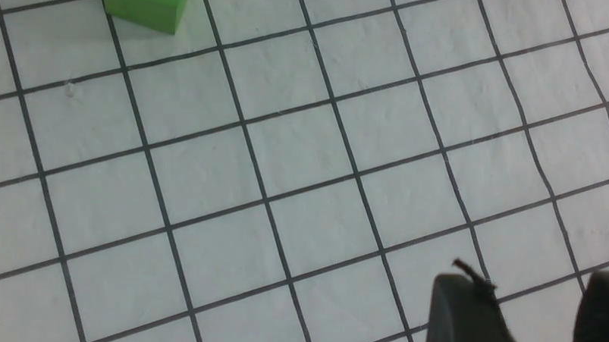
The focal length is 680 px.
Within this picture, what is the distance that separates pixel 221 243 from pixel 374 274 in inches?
3.02

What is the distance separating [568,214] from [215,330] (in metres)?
0.194

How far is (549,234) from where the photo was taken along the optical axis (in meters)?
0.365

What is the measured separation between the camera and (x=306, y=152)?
1.119 ft

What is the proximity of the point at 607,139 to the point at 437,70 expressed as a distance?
102 millimetres

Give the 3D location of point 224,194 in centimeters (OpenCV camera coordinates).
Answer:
(-3.9, 1.1, 32.7)

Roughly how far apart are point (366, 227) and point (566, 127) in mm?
128

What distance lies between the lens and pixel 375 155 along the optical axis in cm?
35.0

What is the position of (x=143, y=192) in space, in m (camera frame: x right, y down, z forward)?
(-0.075, 0.010, 0.318)

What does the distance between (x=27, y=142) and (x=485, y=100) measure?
0.767ft

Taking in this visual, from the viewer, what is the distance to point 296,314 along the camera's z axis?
325 mm

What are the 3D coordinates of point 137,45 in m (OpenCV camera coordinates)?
(-0.081, -0.061, 0.329)

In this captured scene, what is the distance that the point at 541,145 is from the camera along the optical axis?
0.375 m

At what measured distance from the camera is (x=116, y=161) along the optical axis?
0.317 metres

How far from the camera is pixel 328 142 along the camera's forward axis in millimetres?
345

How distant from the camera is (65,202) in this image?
0.308 metres

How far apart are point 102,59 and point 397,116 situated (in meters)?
0.151

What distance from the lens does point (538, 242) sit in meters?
0.363
